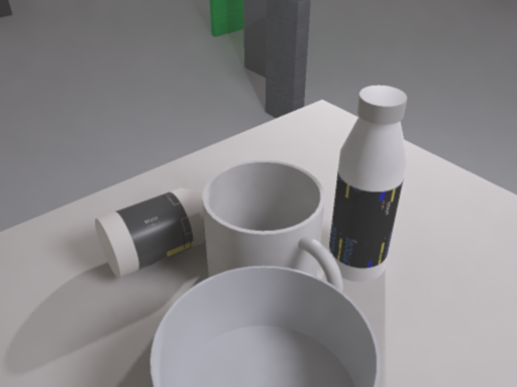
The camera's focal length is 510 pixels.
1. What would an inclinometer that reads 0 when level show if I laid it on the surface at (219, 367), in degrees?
0 degrees
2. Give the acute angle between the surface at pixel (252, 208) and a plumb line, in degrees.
0 degrees
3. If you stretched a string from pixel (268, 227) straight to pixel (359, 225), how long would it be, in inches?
3.7 inches
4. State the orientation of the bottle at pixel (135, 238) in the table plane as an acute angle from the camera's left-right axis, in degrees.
33 degrees
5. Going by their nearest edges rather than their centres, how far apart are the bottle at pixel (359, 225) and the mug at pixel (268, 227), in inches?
0.4 inches
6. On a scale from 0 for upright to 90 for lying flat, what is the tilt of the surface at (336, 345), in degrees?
3 degrees
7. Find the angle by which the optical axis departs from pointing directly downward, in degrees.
53 degrees
